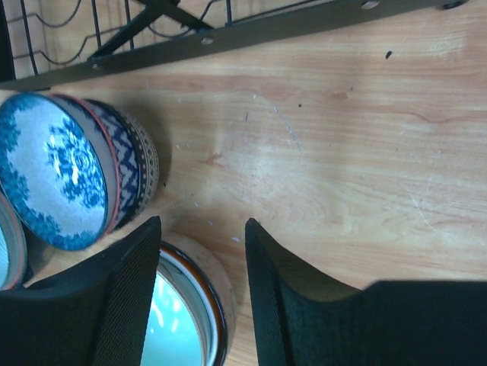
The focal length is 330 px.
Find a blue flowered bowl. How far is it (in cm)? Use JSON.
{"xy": [46, 160], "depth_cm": 28.0}
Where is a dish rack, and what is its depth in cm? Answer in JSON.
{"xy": [36, 45], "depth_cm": 35.5}
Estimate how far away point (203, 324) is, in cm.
20.8
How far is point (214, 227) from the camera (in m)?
0.29
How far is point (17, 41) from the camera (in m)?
0.36
